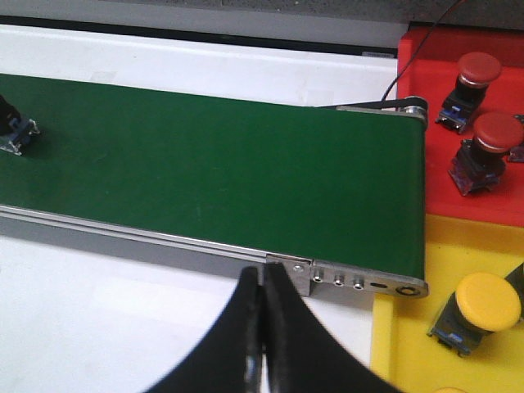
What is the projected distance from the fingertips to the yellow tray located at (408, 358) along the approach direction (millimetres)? 147 millimetres.
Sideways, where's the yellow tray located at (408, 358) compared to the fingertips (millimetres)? Right 109 millimetres.
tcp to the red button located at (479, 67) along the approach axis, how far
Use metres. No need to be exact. 0.29 metres.
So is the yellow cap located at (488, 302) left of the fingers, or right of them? Right.
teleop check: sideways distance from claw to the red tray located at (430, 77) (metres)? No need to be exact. Right 0.19 metres.
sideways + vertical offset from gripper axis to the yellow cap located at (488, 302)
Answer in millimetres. Right 140 millimetres; down 86 millimetres.
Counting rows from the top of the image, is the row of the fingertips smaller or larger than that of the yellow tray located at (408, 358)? Smaller.
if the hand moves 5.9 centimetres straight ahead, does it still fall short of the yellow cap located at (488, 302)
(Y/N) Y.
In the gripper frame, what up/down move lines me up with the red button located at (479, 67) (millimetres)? Up 43 millimetres.
